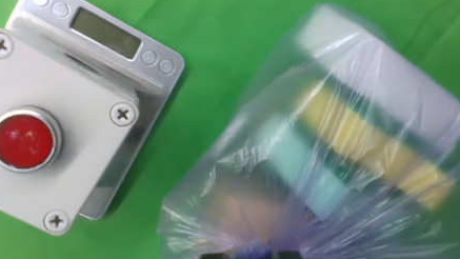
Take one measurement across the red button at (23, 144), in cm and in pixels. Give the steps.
Physical size ≈ 2.3 cm
Endpoints: (20, 115), (26, 168)
Apparent size = sqrt((26 - 20)^2 + (168 - 115)^2) = 53 px
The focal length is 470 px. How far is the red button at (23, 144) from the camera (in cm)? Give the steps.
Depth = focal length * physical size / apparent size = 470 * 2.3 / 53 = 20.4 cm
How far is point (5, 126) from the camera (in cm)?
20.5
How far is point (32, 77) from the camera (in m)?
0.215
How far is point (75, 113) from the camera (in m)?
0.222
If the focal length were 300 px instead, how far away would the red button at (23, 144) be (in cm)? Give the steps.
Depth = focal length * physical size / apparent size = 300 * 2.3 / 53 = 13.0 cm
